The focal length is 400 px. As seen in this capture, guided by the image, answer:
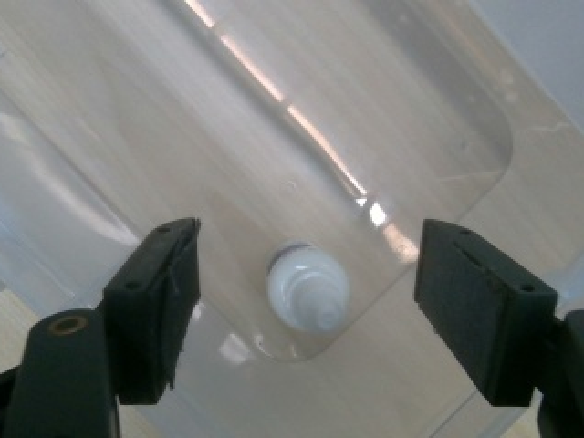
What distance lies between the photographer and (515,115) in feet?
0.702

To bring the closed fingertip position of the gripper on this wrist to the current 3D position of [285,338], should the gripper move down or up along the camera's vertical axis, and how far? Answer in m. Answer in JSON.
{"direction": "down", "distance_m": 0.055}

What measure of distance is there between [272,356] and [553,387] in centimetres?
15.2

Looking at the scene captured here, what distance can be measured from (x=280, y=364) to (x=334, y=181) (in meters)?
0.098

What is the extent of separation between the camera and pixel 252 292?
201 millimetres

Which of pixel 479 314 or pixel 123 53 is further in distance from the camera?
pixel 123 53

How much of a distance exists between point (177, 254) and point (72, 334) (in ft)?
0.091

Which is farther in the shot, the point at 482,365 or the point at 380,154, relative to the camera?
the point at 380,154

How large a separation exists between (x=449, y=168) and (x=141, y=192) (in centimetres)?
15.8

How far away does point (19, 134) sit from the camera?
18.3 centimetres

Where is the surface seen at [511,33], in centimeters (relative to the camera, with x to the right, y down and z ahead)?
(11.4, -9.6, 21.1)

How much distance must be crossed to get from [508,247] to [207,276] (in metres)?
0.160

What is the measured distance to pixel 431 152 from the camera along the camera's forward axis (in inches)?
8.24

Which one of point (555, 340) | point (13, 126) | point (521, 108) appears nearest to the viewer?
point (555, 340)

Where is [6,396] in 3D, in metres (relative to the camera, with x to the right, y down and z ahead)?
(-0.045, 0.028, 0.060)

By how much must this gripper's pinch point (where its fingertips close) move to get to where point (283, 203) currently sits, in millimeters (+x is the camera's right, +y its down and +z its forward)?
(-7, -14, 88)

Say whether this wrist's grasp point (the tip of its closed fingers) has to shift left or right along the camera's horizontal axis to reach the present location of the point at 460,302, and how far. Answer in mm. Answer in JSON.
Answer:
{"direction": "right", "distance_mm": 33}

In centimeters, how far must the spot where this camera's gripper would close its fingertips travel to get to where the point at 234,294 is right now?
9.8

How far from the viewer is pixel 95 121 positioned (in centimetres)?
18.7

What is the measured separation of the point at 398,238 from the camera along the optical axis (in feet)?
0.687

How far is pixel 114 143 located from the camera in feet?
0.619

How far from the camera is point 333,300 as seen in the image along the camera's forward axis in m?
0.149

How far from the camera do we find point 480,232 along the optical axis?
215mm

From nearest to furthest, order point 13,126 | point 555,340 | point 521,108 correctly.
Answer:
point 555,340
point 13,126
point 521,108

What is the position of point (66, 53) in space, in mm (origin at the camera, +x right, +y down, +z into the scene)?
(-108, -79, 184)

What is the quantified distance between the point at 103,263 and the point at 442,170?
179 millimetres
